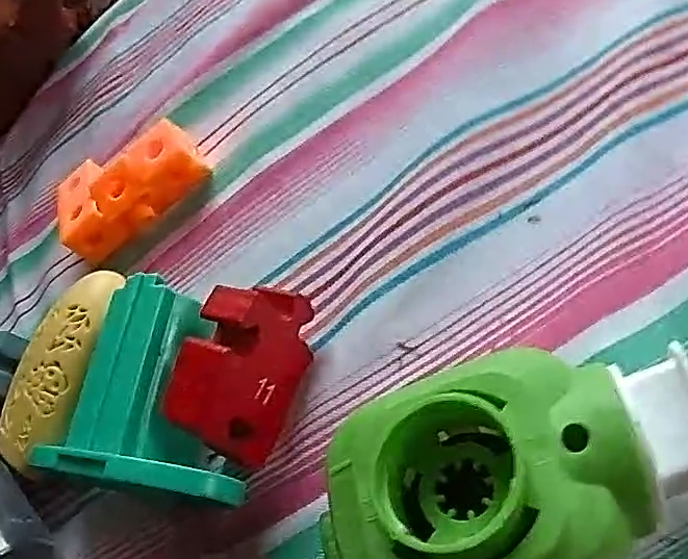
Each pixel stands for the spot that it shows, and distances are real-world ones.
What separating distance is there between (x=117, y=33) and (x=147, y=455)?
0.871ft

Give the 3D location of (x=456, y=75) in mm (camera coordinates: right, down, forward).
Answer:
(37, -68, 200)

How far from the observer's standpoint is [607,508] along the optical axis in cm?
9.7

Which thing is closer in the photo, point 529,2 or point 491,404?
point 491,404

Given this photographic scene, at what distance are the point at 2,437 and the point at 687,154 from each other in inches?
9.07

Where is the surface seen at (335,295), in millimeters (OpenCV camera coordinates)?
(-2, 4, 183)

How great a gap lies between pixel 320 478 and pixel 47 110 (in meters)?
0.28

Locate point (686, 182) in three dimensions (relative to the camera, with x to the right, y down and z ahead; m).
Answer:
(0.089, -0.031, 0.150)

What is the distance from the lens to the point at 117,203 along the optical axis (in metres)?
0.22

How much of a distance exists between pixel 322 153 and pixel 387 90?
0.105 feet

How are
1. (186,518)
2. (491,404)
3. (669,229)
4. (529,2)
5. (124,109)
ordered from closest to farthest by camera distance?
(491,404)
(669,229)
(186,518)
(529,2)
(124,109)

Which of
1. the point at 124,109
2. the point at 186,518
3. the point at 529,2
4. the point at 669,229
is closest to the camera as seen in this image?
the point at 669,229

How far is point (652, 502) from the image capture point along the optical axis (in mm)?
97

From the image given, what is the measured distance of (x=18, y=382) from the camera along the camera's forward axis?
197 mm

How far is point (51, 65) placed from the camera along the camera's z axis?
0.33 meters

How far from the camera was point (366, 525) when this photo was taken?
0.11 meters

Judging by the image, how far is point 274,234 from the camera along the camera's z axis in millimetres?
204

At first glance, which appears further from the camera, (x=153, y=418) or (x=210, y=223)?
(x=210, y=223)

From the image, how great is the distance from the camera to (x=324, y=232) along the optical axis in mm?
196

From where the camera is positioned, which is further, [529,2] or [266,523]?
[529,2]

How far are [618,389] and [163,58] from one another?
0.26 m

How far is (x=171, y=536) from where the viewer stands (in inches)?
6.65

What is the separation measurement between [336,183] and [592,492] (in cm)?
13.0
